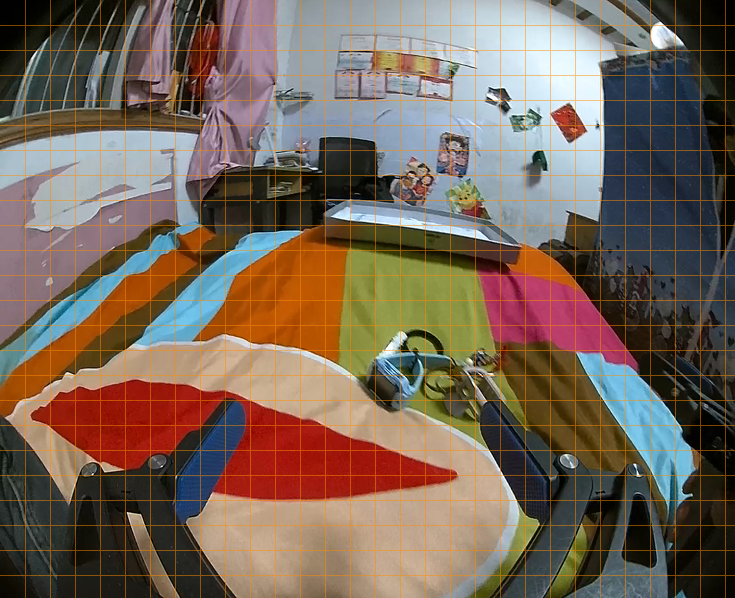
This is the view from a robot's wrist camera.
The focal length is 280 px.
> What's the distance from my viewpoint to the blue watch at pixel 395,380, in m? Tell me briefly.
Somewhere near 0.265 m.
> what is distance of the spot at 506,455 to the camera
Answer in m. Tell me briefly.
0.081 m, roughly.
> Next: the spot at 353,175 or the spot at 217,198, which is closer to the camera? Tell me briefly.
The spot at 217,198, I think.
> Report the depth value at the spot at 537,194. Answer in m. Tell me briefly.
Somewhere near 1.910 m.
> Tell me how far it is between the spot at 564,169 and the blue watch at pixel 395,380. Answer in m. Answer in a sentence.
My estimate is 2.671 m.
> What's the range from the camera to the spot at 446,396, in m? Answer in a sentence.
Its depth is about 0.290 m.
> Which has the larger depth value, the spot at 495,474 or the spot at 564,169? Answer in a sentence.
The spot at 564,169 is more distant.
